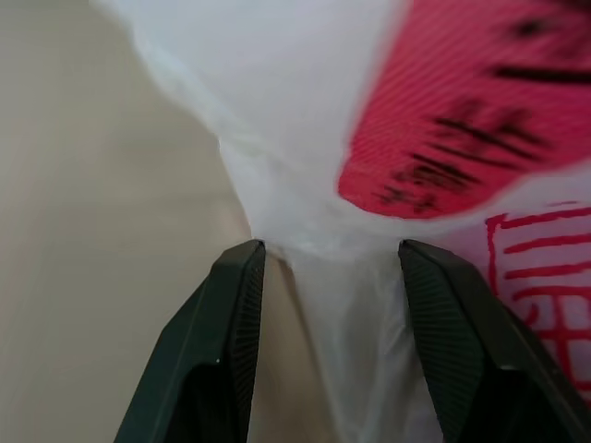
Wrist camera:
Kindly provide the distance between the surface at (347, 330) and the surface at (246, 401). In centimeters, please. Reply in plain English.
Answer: roughly 3.5 centimetres
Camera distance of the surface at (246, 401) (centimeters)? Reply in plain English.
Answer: I'd estimate 7.2 centimetres.
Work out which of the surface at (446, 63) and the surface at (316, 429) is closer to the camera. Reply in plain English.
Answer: That's the surface at (446, 63).
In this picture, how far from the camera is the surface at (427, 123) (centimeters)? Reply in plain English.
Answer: It's 6.0 centimetres away.
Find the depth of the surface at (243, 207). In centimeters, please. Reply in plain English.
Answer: Estimated at 10.9 centimetres.
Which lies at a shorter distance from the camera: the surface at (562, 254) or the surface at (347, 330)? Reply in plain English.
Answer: The surface at (562, 254).
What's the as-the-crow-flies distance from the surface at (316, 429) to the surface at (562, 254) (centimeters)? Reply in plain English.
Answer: 6.7 centimetres
